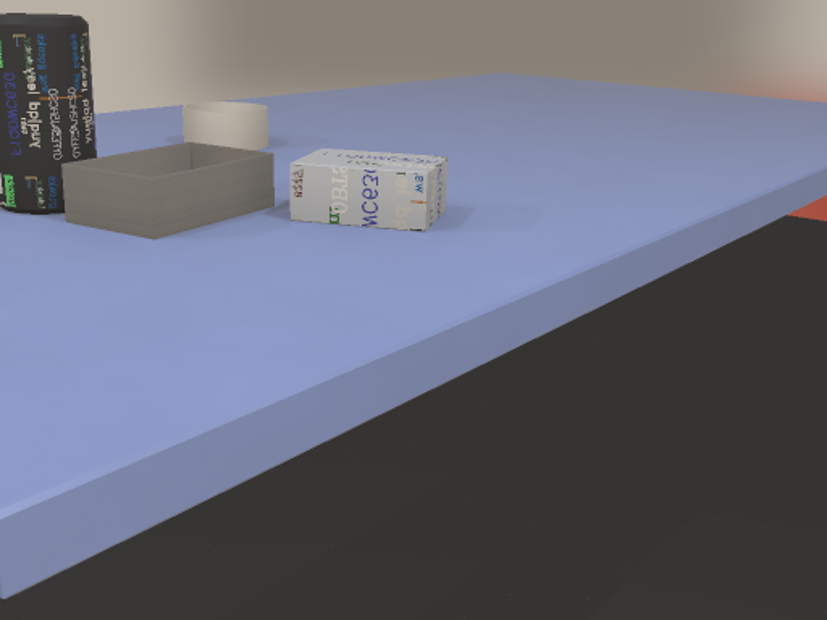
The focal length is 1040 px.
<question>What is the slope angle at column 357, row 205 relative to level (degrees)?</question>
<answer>90 deg</answer>
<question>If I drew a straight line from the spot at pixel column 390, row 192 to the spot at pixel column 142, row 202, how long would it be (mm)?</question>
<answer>150 mm</answer>
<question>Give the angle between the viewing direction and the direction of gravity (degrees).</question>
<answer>72 deg</answer>
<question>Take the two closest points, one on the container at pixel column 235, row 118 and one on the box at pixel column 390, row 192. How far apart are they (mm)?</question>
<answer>219 mm</answer>
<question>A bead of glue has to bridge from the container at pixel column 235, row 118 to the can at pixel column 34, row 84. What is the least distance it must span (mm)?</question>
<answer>208 mm</answer>
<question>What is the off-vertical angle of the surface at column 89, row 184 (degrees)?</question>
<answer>0 deg</answer>
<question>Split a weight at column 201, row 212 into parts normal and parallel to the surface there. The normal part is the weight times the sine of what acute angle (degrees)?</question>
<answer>0 deg</answer>
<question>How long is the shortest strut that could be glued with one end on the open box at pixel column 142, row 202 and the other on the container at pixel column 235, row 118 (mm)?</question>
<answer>180 mm</answer>
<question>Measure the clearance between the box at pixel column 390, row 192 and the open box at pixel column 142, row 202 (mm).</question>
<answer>25 mm</answer>
